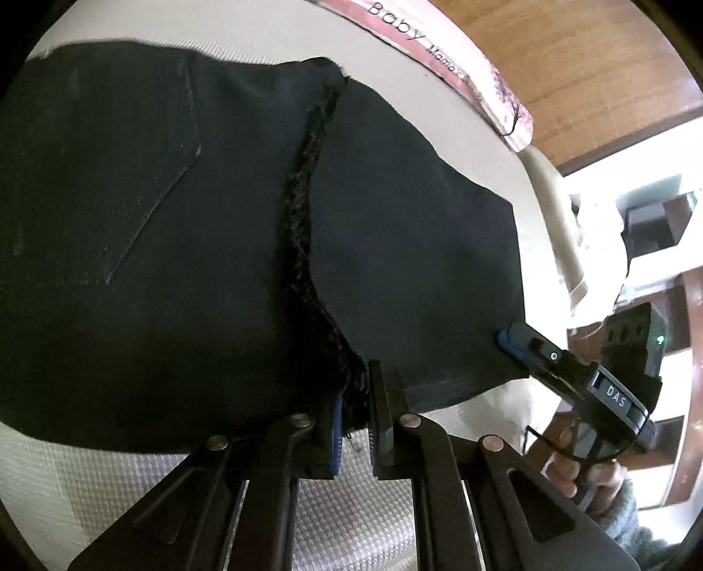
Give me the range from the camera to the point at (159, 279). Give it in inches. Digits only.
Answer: 3.1
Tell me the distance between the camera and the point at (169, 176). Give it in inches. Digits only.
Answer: 3.1
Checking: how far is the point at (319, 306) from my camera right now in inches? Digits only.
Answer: 4.5
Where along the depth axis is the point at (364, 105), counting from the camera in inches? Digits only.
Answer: 5.8
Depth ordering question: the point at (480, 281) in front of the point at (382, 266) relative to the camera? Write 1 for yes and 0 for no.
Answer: 0
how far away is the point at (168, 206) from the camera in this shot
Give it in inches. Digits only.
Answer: 3.2
